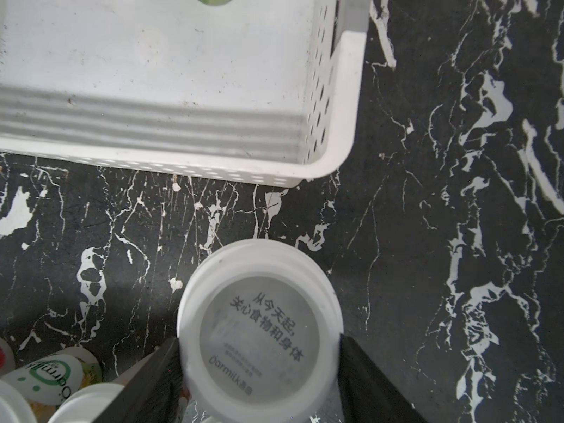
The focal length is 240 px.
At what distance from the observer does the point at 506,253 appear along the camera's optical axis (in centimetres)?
19.9

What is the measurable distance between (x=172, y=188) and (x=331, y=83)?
0.139 m

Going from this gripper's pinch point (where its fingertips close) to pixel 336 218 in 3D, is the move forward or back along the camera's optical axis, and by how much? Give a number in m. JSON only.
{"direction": "forward", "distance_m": 0.099}

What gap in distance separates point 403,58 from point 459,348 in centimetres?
21.6

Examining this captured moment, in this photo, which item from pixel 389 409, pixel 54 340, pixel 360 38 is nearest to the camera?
pixel 389 409

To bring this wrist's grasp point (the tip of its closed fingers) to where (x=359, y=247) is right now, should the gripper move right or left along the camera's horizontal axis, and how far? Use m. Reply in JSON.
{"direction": "right", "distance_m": 0.069}

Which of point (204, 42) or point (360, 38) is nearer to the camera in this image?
point (360, 38)

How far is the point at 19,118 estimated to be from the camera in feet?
0.590

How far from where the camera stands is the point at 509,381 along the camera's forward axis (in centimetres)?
19.3

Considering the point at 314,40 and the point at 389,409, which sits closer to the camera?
the point at 389,409

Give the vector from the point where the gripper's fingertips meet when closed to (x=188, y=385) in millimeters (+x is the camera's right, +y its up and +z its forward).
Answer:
(-24, -5, -15)

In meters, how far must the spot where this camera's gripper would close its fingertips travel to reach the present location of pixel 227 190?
0.123

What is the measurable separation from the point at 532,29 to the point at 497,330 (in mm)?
221

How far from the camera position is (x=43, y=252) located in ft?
0.588

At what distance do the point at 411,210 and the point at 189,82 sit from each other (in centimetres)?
20.3

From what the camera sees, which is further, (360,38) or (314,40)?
(314,40)

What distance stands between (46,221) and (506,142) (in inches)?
14.85

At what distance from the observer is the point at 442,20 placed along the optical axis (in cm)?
20.6

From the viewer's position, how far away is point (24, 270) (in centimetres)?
17.8

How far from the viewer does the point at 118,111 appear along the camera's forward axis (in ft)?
0.608

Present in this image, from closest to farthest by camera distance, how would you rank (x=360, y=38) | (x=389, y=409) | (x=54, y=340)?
(x=389, y=409) → (x=360, y=38) → (x=54, y=340)

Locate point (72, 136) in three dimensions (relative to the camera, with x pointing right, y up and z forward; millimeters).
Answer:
(-175, 58, 183)

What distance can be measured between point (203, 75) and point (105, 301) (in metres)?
0.191

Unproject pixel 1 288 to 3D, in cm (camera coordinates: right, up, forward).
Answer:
(-23.6, -6.1, 17.6)

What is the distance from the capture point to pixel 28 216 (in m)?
0.180

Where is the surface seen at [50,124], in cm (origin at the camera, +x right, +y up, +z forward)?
(-19.4, 6.8, 18.1)

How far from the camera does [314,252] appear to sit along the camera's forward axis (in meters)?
0.191
